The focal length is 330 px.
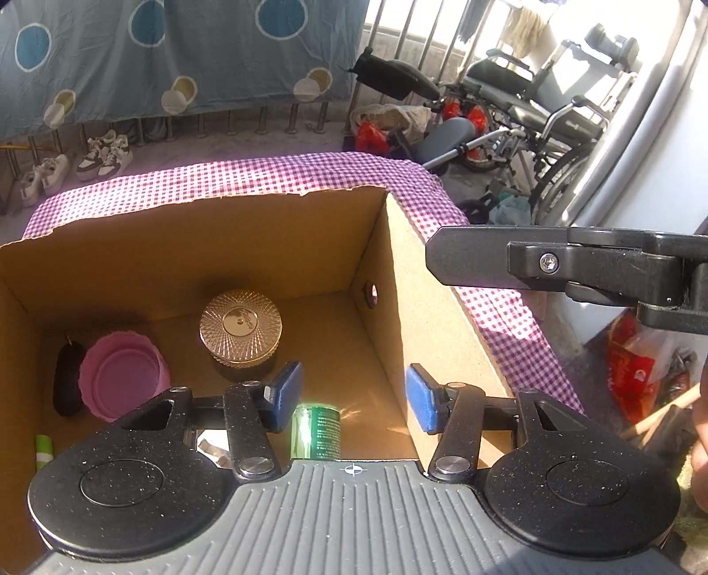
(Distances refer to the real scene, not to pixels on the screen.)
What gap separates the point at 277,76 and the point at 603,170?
1239mm

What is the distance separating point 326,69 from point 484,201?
84.5 centimetres

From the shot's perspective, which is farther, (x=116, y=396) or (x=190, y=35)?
(x=190, y=35)

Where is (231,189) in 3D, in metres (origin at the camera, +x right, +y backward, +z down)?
(-0.148, -0.365, -0.120)

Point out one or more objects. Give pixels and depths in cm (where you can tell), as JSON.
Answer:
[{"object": "open cardboard box", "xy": [265, 220], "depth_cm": 20.8}, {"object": "green can", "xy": [317, 431]}, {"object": "round gold ribbed jar", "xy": [241, 330], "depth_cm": 20.8}, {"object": "pink round container", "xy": [126, 382], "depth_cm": 19.2}, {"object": "purple checked cloth", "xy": [495, 304], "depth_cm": 33.7}]

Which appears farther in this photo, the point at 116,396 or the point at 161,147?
the point at 161,147

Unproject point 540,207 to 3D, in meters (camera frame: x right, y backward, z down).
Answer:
(0.686, -1.070, -0.310)

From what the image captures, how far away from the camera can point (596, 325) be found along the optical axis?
0.88 metres

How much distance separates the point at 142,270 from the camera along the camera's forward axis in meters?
0.20

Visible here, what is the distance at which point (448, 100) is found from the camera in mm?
1240

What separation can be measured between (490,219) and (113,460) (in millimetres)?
1257

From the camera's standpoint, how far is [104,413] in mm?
167

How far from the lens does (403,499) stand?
53mm

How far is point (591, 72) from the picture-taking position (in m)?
0.88

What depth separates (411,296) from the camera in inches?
8.63

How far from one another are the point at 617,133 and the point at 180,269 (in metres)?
1.10

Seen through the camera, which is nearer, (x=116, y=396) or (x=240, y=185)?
(x=116, y=396)

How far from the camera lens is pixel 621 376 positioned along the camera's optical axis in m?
0.80
